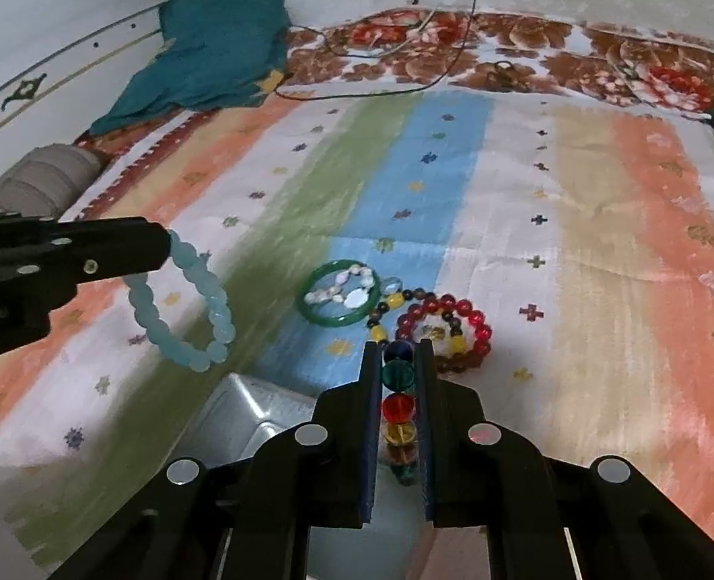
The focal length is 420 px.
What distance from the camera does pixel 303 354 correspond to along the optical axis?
0.324 metres

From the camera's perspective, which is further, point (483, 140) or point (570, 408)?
point (483, 140)

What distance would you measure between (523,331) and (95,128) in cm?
95.6

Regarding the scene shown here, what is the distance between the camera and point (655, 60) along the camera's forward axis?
56.9 centimetres

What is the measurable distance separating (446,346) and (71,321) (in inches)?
15.61

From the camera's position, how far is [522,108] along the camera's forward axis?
56.4 cm

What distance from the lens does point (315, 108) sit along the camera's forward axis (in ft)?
2.158

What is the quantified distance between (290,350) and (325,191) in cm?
22.3

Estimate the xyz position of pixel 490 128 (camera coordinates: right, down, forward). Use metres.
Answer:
(0.184, -0.225, 0.527)

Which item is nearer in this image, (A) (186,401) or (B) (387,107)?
(A) (186,401)

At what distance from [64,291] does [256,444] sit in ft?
0.614

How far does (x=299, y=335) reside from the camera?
0.338 metres

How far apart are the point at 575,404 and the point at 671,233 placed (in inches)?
9.28

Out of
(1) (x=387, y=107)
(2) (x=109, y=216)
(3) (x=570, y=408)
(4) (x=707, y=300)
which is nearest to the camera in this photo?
(3) (x=570, y=408)

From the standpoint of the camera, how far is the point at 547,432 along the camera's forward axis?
0.239 meters

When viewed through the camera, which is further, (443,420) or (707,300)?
(707,300)

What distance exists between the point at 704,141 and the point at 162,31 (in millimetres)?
1383

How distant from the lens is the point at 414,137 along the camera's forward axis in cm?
53.6

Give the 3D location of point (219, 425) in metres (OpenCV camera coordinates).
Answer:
(-0.085, 0.083, 0.234)

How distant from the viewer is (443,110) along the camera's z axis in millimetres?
587

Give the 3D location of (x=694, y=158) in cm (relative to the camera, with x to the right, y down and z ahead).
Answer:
(47.0, -17.8, 41.7)

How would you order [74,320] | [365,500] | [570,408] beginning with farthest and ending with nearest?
1. [74,320]
2. [570,408]
3. [365,500]

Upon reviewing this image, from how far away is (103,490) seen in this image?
246 mm
